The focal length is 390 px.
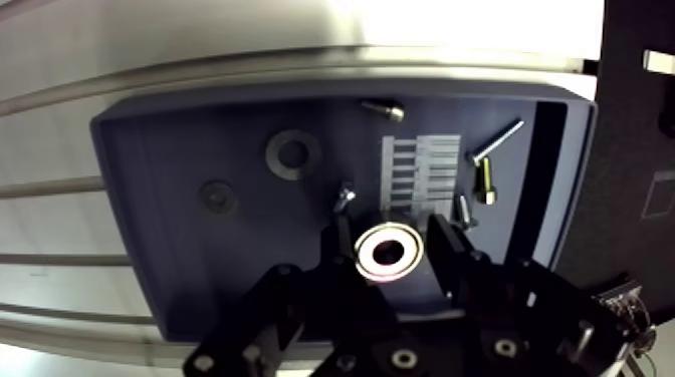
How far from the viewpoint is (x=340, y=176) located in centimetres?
16.9

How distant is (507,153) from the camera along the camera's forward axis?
0.547ft

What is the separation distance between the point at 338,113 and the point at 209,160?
59 mm

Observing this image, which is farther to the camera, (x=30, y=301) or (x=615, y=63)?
(x=30, y=301)

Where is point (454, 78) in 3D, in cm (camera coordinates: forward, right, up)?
(15.6, 5.7, 4.9)

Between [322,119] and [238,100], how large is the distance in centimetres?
3.9

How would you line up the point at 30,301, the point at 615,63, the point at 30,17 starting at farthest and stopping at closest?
the point at 30,301 > the point at 615,63 > the point at 30,17

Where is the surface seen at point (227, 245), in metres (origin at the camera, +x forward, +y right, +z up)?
(0.185, -0.047, -0.026)

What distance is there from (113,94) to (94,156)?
3.5 cm

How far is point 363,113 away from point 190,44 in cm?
7.8

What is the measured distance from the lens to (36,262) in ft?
0.65

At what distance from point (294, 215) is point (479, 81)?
0.336 ft

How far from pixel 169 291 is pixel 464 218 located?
152mm

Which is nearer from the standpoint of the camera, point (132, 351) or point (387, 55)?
point (387, 55)

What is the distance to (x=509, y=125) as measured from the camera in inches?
6.28

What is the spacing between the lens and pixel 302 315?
0.13 metres

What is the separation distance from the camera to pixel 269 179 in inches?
6.66

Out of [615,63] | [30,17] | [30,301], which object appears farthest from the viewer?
[30,301]

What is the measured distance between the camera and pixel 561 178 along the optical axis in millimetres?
149

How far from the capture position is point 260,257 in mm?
189

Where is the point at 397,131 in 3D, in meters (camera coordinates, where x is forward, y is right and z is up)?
(0.161, 0.032, 0.026)

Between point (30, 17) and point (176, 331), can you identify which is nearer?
point (30, 17)

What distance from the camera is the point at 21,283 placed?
20.7cm
